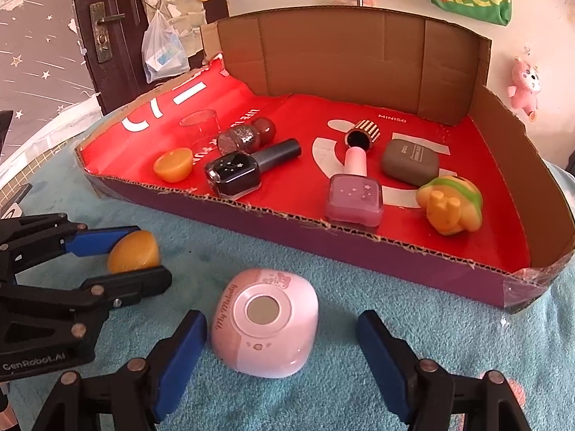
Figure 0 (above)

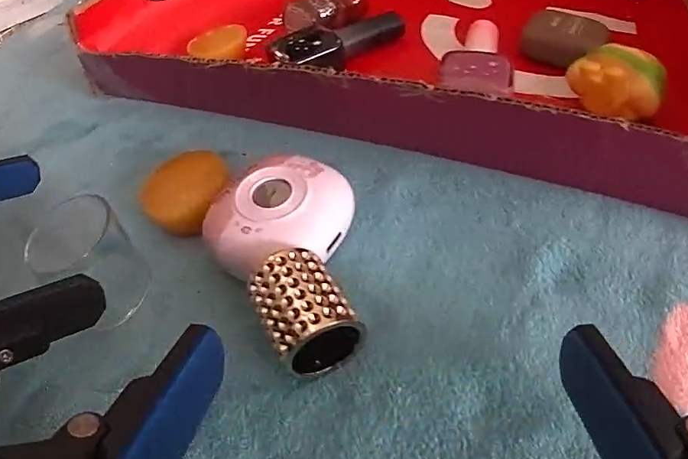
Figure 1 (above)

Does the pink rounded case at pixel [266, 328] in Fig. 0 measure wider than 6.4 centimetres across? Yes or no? no
